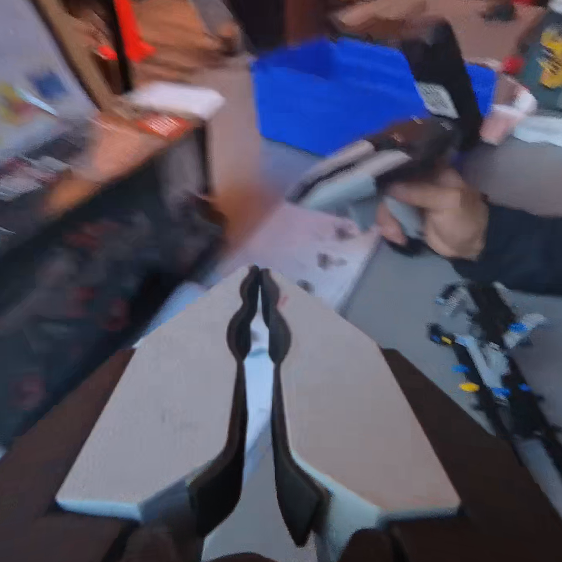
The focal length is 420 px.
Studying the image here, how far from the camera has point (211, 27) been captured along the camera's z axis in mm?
3178

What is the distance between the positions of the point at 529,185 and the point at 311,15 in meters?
0.757

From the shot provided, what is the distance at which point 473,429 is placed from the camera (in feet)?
0.251

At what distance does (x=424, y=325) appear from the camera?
1.306ft

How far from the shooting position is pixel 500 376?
325 millimetres

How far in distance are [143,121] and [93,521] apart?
1.174 ft

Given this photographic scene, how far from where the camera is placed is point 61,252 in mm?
268

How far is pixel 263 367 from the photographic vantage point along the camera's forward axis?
1.077ft

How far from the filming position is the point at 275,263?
45.2 cm

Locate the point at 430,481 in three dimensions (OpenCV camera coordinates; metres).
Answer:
(0.024, 0.032, 0.067)

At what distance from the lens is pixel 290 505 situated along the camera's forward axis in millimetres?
75

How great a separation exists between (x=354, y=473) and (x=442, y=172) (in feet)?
1.290

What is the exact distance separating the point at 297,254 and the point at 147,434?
39.8 cm

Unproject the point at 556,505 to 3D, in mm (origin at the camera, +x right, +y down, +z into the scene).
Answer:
(182, 150, 280)

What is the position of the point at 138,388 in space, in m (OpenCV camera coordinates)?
(-0.029, 0.022, 0.083)

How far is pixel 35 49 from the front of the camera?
397 mm
